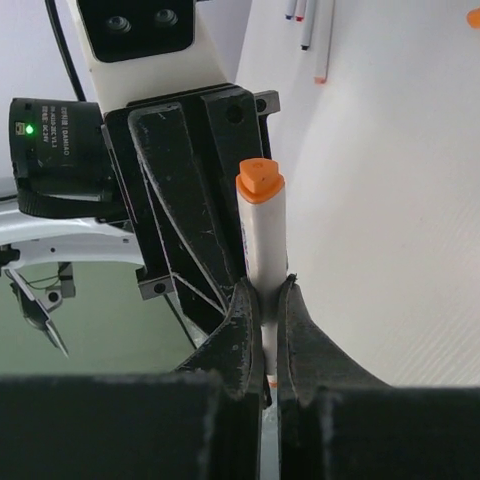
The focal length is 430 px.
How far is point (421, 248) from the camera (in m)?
0.340
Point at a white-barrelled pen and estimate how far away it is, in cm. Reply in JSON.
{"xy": [259, 180], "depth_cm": 11.1}
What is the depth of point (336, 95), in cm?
44.6
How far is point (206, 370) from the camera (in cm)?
7.7
